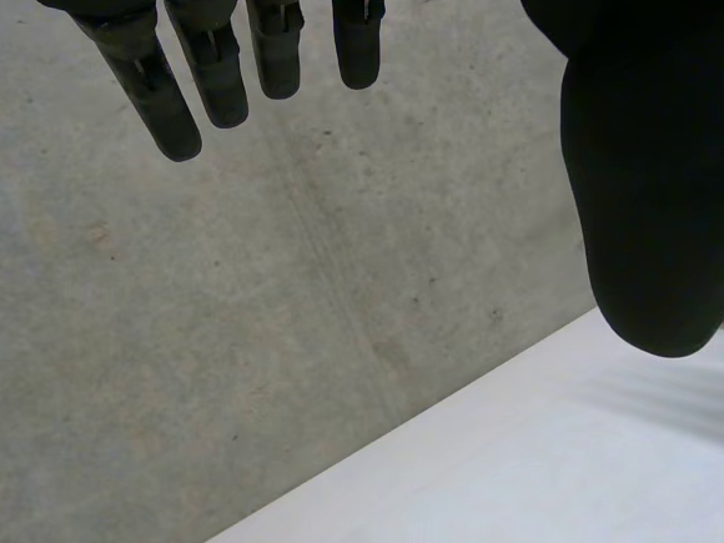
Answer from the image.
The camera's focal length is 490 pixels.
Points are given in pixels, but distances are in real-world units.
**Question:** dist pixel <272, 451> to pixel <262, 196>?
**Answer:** 34.3 cm

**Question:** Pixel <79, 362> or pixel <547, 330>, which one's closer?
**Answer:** pixel <79, 362>

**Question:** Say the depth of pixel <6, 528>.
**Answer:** 56.9 cm

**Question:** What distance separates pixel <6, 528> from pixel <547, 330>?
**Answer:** 77.1 cm

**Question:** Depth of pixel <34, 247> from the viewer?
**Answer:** 58.2 cm

